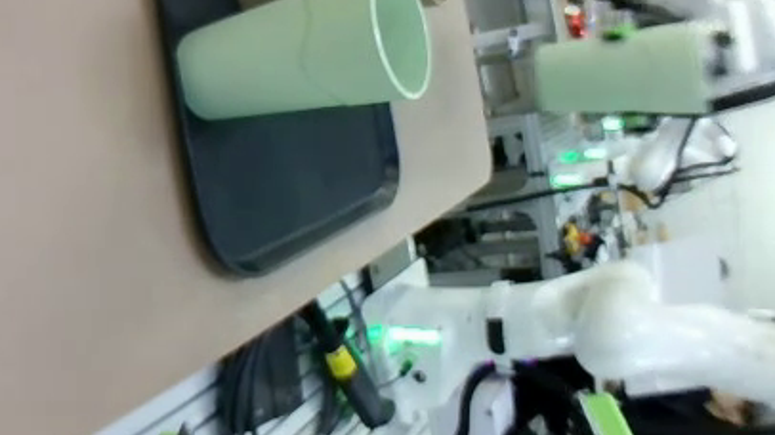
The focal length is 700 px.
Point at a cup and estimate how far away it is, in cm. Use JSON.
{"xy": [344, 41], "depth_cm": 39.2}
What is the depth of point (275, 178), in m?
0.56
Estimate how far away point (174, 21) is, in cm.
47.1
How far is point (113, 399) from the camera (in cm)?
38.0
